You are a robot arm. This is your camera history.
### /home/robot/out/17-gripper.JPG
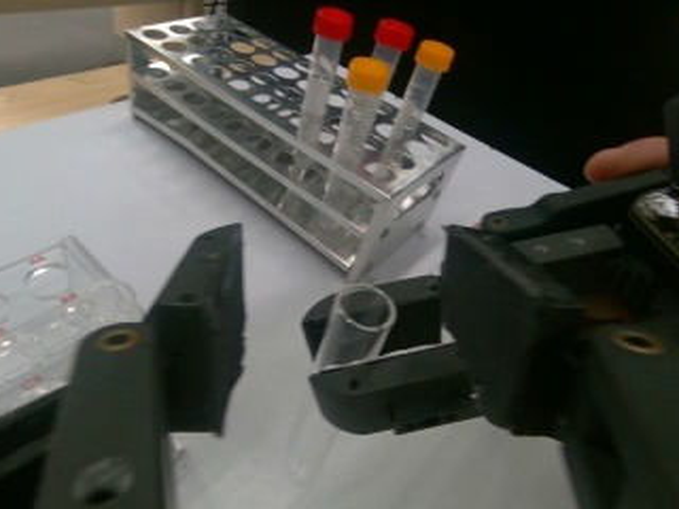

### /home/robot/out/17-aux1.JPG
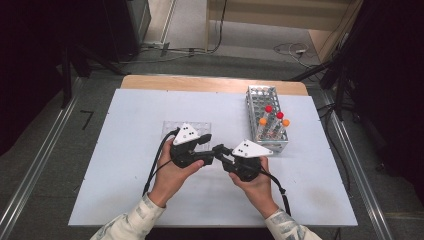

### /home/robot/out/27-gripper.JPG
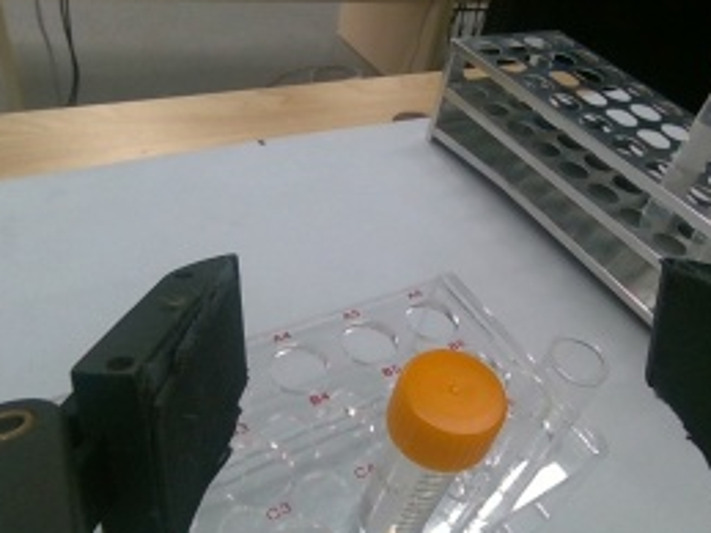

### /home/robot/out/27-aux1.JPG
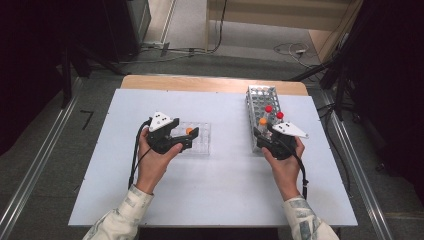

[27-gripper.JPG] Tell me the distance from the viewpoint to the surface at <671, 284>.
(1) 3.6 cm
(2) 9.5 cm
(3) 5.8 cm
2
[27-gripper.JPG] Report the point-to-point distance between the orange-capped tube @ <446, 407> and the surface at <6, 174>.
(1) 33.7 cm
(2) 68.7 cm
1
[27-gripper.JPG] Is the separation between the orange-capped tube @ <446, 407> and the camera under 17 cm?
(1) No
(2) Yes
2
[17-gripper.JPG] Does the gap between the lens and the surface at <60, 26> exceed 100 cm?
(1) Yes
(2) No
1
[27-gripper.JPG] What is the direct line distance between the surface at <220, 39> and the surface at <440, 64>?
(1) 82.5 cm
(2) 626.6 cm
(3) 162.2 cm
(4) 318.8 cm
1
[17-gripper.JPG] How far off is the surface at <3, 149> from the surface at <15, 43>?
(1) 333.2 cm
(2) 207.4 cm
2
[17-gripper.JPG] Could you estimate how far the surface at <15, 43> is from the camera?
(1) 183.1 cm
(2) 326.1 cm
1
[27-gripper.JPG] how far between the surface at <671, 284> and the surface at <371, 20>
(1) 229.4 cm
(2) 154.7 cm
1
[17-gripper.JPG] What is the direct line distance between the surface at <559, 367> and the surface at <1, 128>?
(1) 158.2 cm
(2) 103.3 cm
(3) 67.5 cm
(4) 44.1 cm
4
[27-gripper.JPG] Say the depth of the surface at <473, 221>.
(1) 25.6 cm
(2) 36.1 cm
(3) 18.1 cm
2
